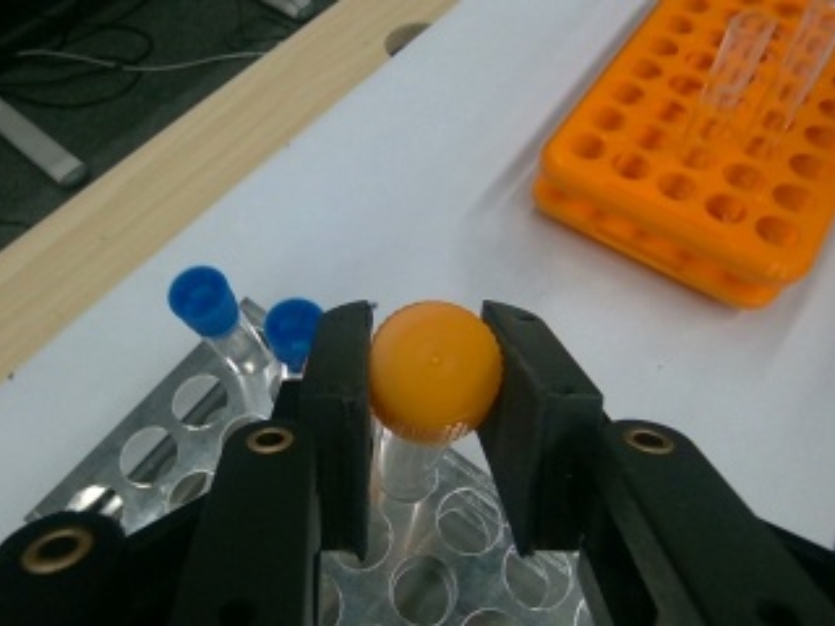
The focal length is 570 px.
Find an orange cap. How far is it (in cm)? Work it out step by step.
Pixel: (437, 366)
Opposite edges: (435, 303), (435, 442)
Size in the image = 442 − 303 = 139 px
Real size ≈ 2.0 cm
Distance from the camera = focal length × real size / size in the image = 570 × 2.0 / 139 = 8.2 cm
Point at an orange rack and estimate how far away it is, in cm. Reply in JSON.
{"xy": [713, 204], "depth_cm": 25.7}
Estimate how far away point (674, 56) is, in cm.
29.9
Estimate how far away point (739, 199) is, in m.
0.25
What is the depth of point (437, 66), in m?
0.38
